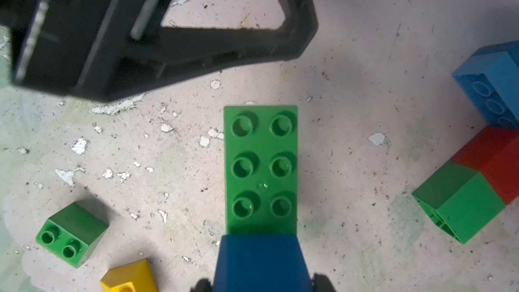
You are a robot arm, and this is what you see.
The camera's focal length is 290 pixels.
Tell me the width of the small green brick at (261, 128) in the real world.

2.9 centimetres

